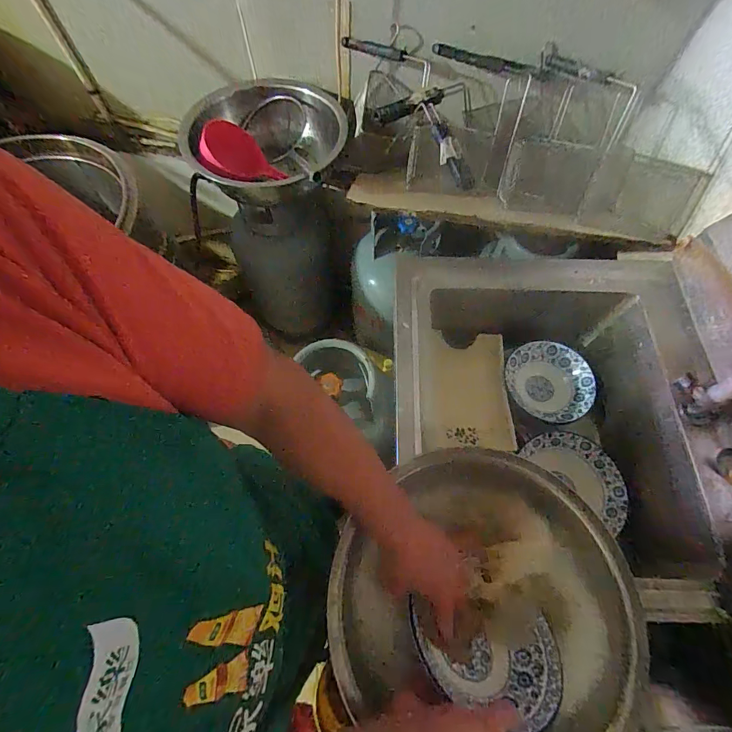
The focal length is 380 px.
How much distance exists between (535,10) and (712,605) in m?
1.16

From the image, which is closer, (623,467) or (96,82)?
(623,467)

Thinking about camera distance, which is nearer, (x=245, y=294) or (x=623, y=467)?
(x=623, y=467)

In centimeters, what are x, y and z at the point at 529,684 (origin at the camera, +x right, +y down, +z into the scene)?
(19.1, 37.3, 44.8)

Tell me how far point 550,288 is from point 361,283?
555 mm

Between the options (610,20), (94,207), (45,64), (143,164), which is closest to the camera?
(610,20)

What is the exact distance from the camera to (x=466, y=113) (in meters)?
0.98

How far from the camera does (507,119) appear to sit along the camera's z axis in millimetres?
954

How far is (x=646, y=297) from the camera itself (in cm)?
78.4

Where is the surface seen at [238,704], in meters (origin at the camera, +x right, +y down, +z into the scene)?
(-0.098, 0.261, 0.295)

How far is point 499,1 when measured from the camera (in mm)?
853

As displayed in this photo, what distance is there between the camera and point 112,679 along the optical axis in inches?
7.21

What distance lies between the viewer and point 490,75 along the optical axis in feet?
2.80

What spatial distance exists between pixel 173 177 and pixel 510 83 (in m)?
1.11

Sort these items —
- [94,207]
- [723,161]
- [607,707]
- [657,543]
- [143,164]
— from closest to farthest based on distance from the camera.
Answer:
[607,707]
[657,543]
[723,161]
[94,207]
[143,164]

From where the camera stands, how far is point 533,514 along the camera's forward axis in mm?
515

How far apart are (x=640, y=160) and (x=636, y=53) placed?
24.5 centimetres

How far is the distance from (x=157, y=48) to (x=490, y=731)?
4.883 feet

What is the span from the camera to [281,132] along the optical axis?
1.06 metres

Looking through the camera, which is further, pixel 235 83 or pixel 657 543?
pixel 235 83

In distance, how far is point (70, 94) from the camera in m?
1.15

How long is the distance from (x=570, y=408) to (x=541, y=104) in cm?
73.8

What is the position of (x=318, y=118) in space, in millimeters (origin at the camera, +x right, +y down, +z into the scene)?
(-129, -666, 1030)
